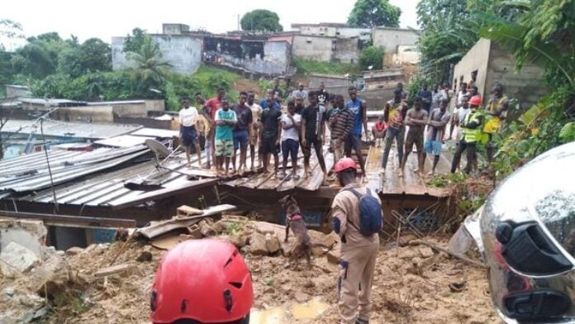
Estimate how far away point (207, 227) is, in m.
6.824
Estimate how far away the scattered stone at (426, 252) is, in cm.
655.9
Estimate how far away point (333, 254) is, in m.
6.219
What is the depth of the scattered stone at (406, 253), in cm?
662.9
